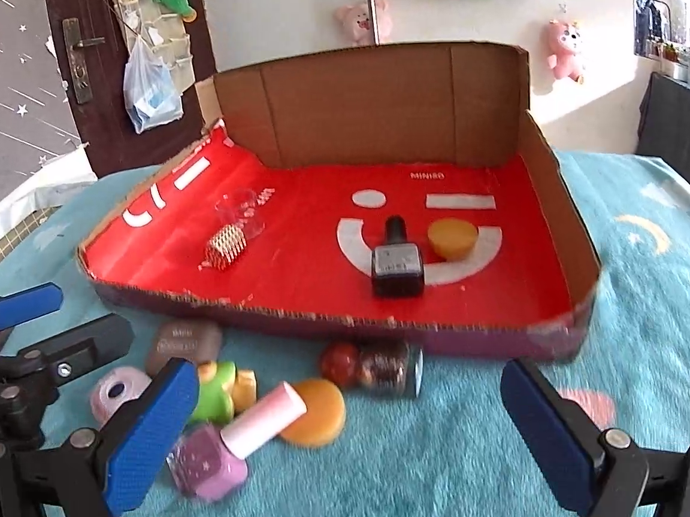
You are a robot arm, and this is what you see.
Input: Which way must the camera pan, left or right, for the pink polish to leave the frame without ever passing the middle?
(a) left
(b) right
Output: (b) right
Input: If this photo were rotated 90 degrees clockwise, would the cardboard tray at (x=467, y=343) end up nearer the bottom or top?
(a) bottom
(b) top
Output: (a) bottom
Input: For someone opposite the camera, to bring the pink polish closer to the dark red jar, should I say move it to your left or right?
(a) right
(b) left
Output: (b) left
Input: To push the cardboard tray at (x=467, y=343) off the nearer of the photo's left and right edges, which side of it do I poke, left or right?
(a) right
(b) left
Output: (b) left
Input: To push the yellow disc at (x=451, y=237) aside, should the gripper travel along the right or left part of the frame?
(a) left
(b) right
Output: (b) right
